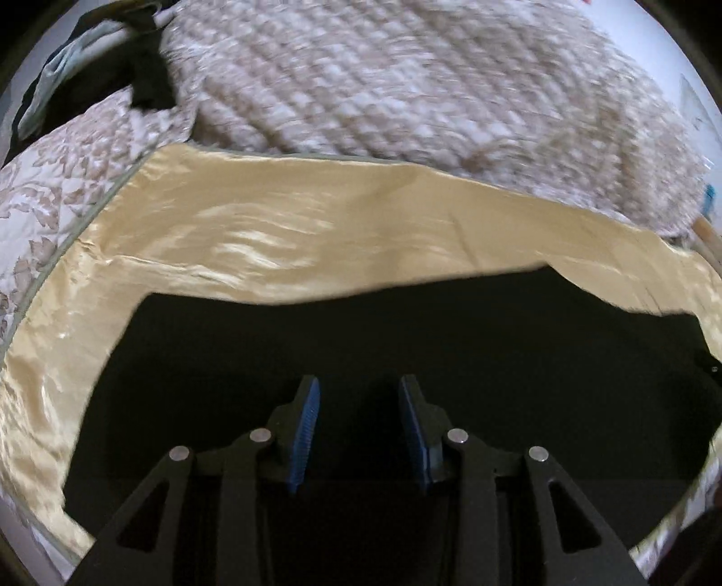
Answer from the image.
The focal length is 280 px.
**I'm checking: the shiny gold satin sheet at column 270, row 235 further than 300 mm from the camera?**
No

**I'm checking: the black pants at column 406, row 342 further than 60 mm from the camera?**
Yes

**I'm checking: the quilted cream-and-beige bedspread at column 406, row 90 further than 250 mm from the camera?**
Yes

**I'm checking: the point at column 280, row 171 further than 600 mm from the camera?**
No

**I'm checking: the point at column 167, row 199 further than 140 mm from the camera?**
Yes

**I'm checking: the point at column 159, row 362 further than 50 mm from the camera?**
Yes

